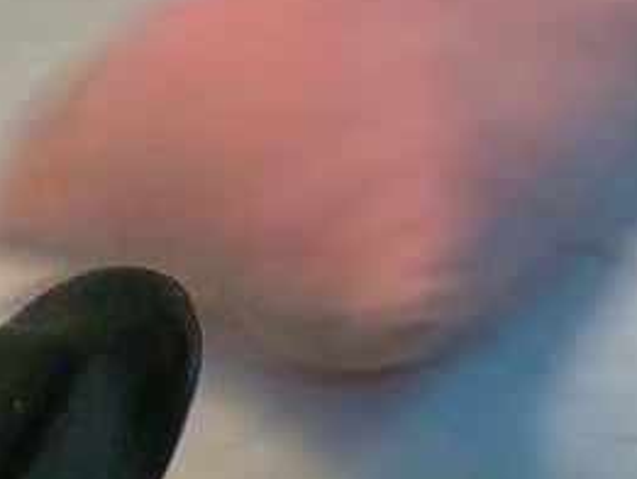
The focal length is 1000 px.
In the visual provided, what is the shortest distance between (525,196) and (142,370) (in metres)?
0.27

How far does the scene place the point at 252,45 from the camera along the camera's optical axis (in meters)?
0.38

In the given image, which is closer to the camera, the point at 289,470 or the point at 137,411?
the point at 137,411

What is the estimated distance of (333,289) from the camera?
1.054 ft

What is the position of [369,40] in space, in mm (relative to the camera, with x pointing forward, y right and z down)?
(361, 19, -73)

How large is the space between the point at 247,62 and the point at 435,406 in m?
0.15

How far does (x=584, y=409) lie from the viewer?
1.256 feet

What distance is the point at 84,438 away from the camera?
0.08 meters

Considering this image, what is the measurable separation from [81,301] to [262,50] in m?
0.29

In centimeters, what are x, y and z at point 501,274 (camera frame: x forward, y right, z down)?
(32.4, 6.1, 1.2)

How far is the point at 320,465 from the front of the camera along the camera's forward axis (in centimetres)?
38.6

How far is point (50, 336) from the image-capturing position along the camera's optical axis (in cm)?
8.1

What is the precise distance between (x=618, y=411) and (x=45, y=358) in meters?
0.34

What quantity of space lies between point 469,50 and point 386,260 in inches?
3.88

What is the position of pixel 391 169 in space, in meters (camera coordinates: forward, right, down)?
(0.322, 0.024, -0.023)

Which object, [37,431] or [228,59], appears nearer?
[37,431]

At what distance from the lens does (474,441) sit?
381 mm

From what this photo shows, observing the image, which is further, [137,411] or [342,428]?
[342,428]

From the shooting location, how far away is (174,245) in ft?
1.25

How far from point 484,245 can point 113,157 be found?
0.547ft

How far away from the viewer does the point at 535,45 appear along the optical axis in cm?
37.5
